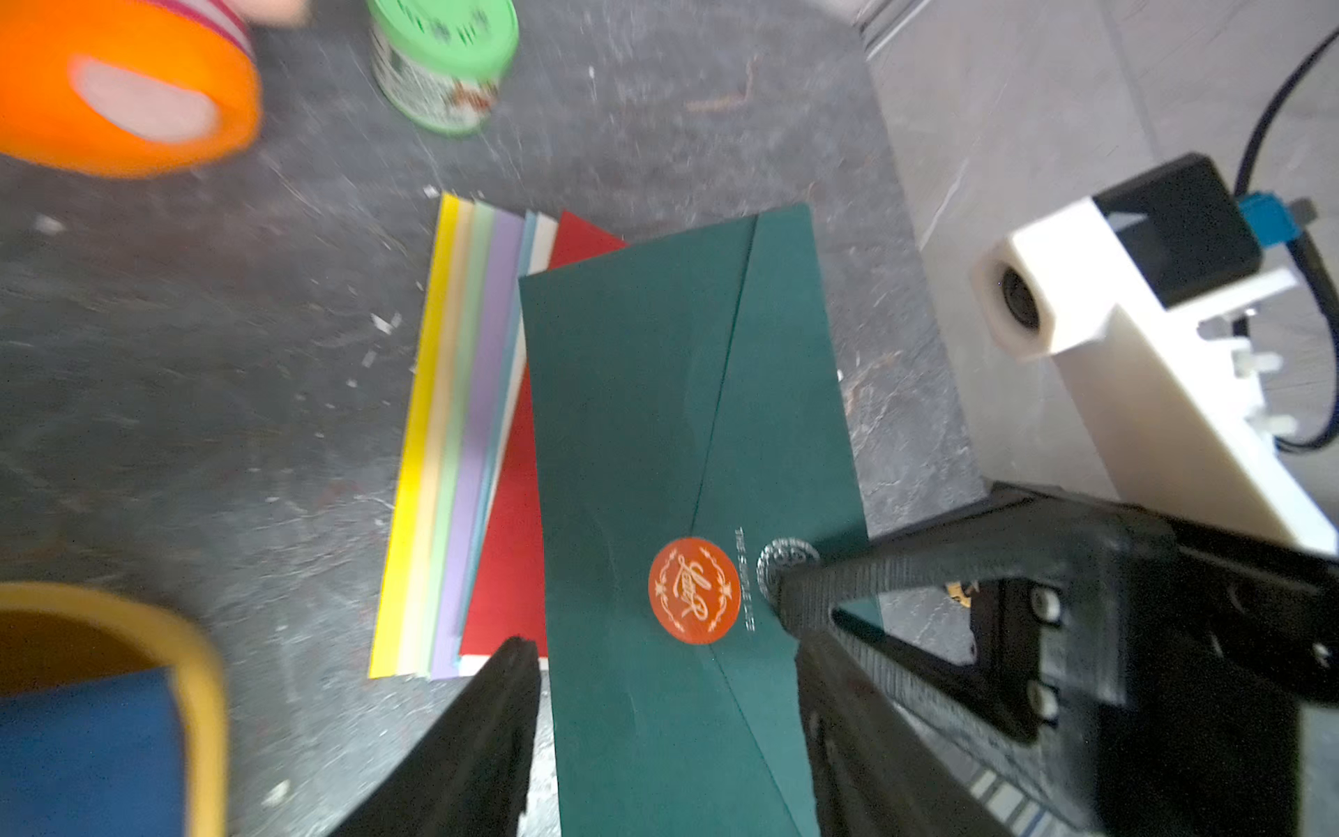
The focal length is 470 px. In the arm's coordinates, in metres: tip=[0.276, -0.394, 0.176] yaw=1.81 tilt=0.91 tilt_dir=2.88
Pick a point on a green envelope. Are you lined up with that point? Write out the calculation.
Green envelope: pixel (653, 434)
Spot straight below the gripper: (569, 628)
Error right in the picture ≈ 0.015 m
Error up in the picture ≈ 0.054 m
Picture right, in the arm's axes = (cos(yaw), sin(yaw)) = (cos(1.81), sin(1.81)) = (-0.237, 0.972)
Picture up, in the arm's axes = (-sin(yaw), cos(yaw)) = (-0.972, -0.237)
Move = error right * picture right + error up * picture up = 0.015 * (-0.237, 0.972) + 0.054 * (-0.972, -0.237) = (-0.056, 0.002) m
Goal = tip + move = (0.276, -0.394) + (-0.056, 0.002) = (0.220, -0.392) m
Distance to move = sqrt((-0.056)^2 + 0.002^2) = 0.056 m
Lined up (within 0.02 m)? 0.056 >= 0.02, so no
